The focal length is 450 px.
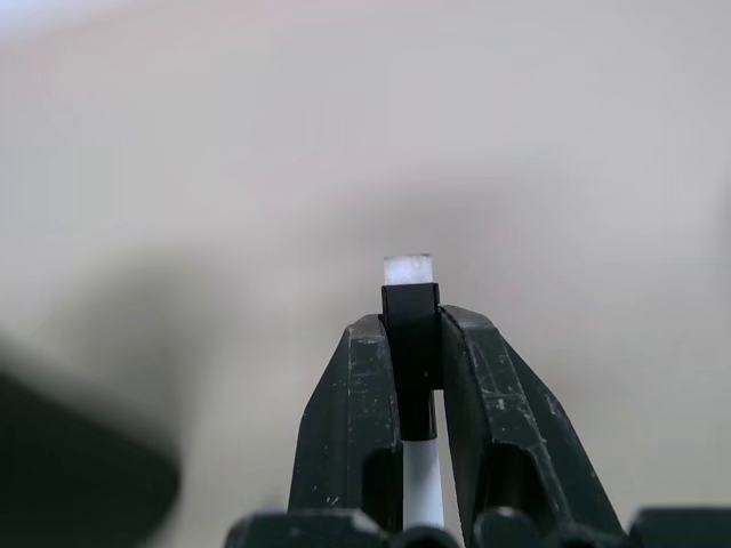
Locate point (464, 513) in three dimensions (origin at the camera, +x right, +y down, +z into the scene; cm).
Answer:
(1.6, 3.8, 7.3)

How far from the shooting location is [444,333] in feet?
0.301

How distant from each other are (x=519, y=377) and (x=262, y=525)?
0.142ft

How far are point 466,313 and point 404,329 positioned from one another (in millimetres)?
13

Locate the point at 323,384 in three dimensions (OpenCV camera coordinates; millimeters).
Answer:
(-7, 18, 75)

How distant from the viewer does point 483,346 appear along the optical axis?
0.077m

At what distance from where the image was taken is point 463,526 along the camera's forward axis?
2.88 inches

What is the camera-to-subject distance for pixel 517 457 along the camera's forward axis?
0.062 m

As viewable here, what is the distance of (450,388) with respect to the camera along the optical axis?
8.4 centimetres

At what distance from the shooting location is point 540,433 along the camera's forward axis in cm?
6.3

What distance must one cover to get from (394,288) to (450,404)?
0.091 feet

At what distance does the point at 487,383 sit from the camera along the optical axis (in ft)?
0.228

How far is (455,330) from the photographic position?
0.084m

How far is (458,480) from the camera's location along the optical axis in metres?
0.075

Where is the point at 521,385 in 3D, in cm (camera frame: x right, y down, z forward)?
(2.4, 1.7, 7.0)
